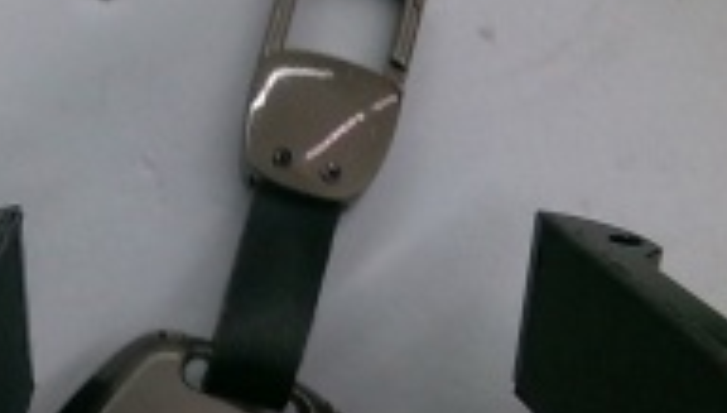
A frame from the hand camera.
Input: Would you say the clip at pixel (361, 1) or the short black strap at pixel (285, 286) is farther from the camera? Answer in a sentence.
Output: Measured from the camera, the farther of the clip at pixel (361, 1) and the short black strap at pixel (285, 286) is the clip.
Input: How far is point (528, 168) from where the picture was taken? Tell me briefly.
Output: Along the camera's viewing axis, point (528, 168) is 12.6 cm out.
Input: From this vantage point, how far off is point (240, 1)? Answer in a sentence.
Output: From the viewpoint of this photo, point (240, 1) is 12.5 cm away.
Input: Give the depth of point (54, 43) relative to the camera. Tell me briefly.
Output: Point (54, 43) sits 11.7 cm from the camera.
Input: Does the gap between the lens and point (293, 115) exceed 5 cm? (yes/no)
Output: yes
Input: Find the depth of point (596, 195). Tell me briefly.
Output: Measured from the camera, point (596, 195) is 12.7 cm away.
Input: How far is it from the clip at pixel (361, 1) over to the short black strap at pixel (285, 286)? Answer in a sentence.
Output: As the crow flies, the clip at pixel (361, 1) to the short black strap at pixel (285, 286) is 4.8 cm.
